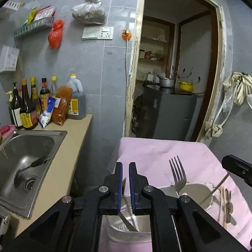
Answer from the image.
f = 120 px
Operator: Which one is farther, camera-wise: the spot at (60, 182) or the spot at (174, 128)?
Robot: the spot at (174, 128)
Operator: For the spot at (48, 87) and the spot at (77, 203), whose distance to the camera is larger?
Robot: the spot at (48, 87)
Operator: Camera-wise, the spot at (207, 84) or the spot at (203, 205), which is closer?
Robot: the spot at (203, 205)
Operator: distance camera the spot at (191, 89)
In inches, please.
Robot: 47.7 inches
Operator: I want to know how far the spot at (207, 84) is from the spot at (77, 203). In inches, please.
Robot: 45.4 inches
